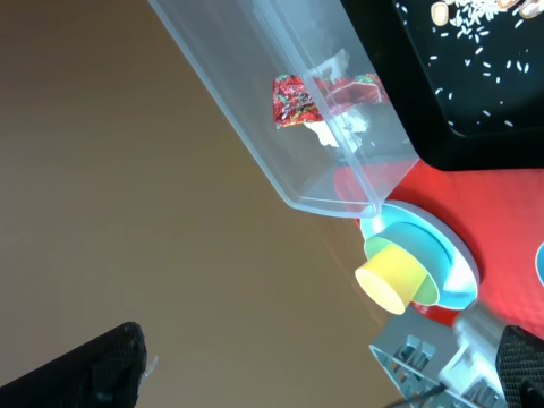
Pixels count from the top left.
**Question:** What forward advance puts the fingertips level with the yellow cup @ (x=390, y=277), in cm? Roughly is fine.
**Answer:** Around 28 cm.

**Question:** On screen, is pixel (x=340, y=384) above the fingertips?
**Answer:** No.

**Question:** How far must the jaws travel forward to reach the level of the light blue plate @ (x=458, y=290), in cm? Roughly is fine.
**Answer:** Around 32 cm.

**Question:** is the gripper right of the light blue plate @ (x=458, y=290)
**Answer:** No.

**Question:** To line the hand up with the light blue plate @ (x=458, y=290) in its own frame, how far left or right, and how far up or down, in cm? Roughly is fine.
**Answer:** Right: 18 cm / down: 23 cm.

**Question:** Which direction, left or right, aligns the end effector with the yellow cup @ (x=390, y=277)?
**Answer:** Right.

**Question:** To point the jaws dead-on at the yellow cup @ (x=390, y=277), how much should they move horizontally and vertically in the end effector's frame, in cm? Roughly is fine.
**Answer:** Right: 8 cm / down: 19 cm.

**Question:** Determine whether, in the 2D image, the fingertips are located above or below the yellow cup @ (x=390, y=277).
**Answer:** Below.

